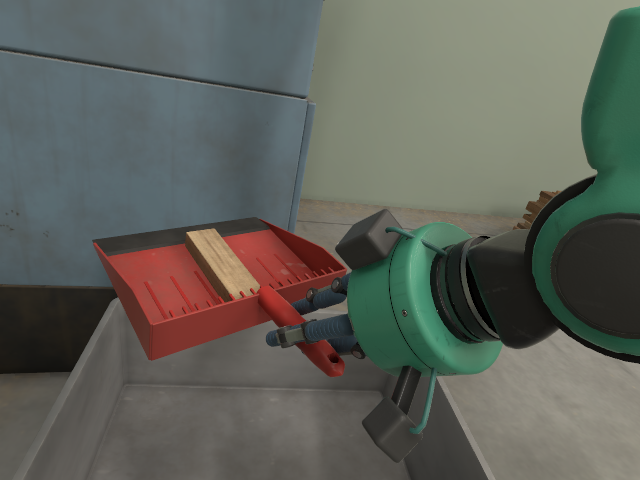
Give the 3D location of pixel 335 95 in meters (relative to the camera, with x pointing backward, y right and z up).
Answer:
(-1.827, 0.071, 0.661)

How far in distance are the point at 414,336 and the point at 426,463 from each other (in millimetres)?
605

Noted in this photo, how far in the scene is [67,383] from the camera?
56.5 centimetres

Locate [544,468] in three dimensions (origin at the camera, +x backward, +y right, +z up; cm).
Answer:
(-84.4, 47.5, -48.3)

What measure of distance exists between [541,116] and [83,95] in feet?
7.183

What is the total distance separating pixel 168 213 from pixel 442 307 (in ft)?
2.007

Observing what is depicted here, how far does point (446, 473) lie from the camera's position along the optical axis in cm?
64.8

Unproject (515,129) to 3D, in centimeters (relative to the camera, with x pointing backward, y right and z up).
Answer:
(-211.5, 103.6, 58.5)

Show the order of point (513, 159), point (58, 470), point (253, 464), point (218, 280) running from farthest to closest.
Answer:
point (513, 159)
point (253, 464)
point (58, 470)
point (218, 280)

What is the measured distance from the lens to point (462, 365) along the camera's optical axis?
0.237 meters

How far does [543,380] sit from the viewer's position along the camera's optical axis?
110.0 cm

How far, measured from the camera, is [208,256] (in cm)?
49.5

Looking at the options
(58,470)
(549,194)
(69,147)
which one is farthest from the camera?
(549,194)

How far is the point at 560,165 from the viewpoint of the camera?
2.288 meters

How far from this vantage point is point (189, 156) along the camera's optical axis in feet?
2.265

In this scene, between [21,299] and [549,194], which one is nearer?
[21,299]

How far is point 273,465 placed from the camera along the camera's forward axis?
0.739 meters

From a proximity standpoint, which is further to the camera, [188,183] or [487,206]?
[487,206]

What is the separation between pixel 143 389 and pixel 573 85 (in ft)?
7.762

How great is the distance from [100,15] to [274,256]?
426 millimetres

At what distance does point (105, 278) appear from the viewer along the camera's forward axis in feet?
2.498

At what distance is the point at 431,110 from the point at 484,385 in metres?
1.378

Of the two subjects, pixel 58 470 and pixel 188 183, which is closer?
pixel 58 470
